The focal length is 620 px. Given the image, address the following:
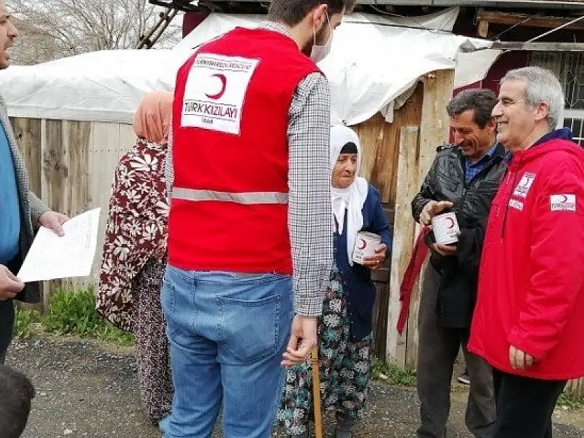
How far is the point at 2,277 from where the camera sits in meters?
2.30

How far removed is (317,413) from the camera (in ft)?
8.50

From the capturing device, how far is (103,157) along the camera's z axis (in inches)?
207

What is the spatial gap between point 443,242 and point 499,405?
35.5 inches

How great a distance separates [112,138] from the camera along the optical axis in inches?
205

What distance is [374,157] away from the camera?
4.53m

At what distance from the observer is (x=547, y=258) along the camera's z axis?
241 cm

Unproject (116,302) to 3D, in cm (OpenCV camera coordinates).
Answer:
(-102, 49, 369)

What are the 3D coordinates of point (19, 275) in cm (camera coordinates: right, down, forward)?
(-101, 21, 238)

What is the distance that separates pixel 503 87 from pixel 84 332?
403cm

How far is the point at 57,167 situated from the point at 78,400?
6.68ft

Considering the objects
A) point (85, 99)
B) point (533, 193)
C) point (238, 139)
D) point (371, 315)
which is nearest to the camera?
point (238, 139)

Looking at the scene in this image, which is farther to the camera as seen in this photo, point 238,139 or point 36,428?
point 36,428

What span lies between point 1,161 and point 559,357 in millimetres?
2383

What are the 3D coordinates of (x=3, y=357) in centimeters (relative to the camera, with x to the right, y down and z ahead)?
(-123, 59, 275)

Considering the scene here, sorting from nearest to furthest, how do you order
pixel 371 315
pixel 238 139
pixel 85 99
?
pixel 238 139, pixel 371 315, pixel 85 99

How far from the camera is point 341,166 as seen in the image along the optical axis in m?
3.60

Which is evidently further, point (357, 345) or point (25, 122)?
point (25, 122)

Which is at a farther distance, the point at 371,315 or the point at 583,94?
the point at 583,94

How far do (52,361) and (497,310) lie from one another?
3570 millimetres

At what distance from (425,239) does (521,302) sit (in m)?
0.99

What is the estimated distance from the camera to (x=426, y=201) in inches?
143

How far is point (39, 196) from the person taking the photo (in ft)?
17.9
